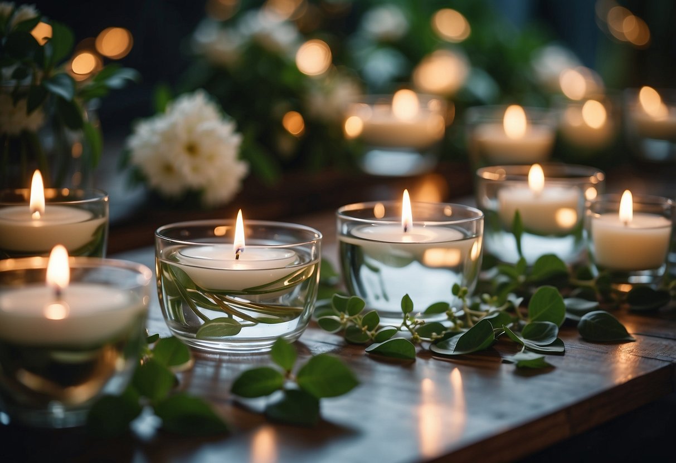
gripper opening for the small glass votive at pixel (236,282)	94 mm.
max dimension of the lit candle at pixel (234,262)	73 mm.
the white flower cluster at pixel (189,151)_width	100 mm.
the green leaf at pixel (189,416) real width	20 mm.
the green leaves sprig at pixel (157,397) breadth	60 mm.
